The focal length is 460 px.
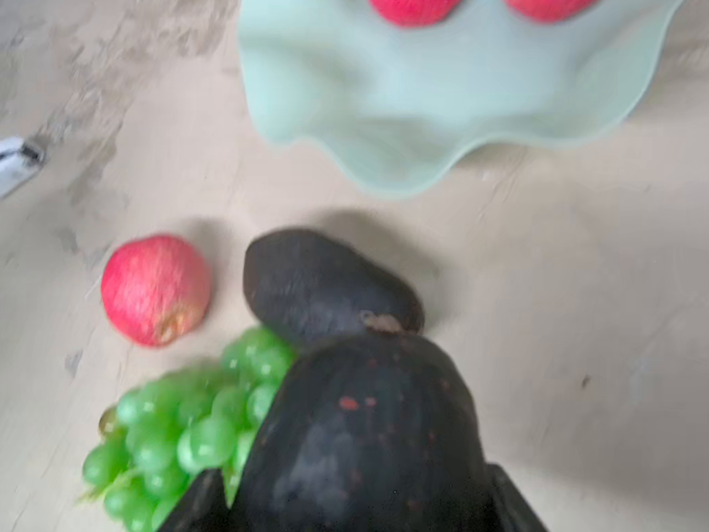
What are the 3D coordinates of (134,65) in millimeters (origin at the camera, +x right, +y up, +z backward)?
(-190, 162, -388)

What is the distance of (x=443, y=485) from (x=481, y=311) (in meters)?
0.149

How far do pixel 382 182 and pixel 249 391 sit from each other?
0.348ft

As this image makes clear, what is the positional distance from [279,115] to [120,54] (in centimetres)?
26.4

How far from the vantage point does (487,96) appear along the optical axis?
24.2 cm

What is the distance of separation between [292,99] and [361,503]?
203 mm

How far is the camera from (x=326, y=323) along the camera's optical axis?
19.9 cm

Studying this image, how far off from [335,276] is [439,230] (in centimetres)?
6.6

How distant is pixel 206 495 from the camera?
0.087 m

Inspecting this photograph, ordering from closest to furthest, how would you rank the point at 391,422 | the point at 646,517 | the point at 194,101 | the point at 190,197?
the point at 391,422, the point at 646,517, the point at 190,197, the point at 194,101

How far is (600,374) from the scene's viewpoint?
194 mm

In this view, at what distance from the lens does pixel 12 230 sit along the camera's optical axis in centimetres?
39.7

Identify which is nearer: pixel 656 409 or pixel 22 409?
pixel 656 409

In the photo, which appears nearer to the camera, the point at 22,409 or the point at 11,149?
the point at 22,409

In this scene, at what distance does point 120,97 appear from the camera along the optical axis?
384 millimetres

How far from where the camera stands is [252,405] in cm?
20.1

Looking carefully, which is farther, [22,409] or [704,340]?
[22,409]

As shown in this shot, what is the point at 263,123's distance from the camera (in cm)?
22.9

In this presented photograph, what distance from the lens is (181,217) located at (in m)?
0.317

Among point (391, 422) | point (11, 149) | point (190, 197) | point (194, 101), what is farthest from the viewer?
point (11, 149)

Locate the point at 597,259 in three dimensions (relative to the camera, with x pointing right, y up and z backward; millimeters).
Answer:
(106, 3, -205)

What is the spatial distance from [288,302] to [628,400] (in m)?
0.143

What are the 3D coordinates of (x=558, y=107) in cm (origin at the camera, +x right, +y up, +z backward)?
(9.1, 6.7, -20.6)
